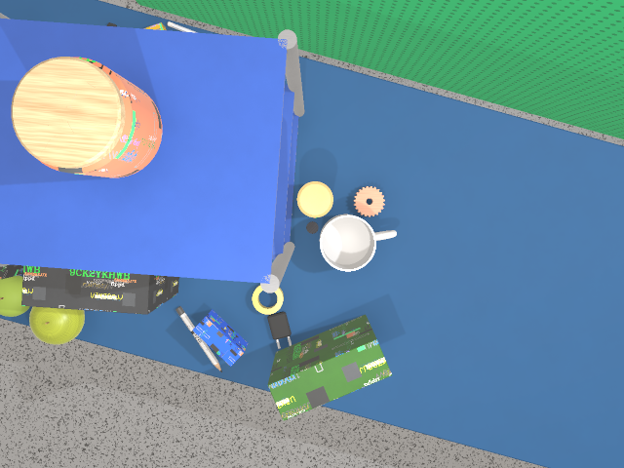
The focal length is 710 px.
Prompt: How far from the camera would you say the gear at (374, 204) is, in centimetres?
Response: 114.4 cm.

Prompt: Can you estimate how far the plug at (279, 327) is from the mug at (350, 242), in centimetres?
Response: 18.1 cm.

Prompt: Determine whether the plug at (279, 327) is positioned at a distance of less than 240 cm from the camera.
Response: Yes.

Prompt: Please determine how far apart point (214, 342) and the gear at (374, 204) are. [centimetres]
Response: 33.6 cm.

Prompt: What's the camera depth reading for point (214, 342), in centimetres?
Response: 110.0 cm.

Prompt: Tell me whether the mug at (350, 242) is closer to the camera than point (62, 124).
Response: No.

